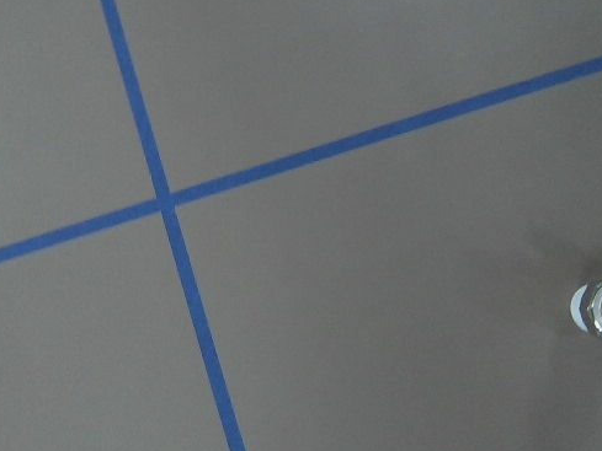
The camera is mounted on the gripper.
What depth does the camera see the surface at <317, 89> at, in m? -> 0.410 m
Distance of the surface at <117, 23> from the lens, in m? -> 0.411 m
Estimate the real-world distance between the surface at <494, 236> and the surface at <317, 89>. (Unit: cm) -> 16.2 cm
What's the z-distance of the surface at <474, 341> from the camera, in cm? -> 39.4 cm
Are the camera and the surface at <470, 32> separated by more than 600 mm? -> no
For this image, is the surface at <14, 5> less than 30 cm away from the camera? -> no
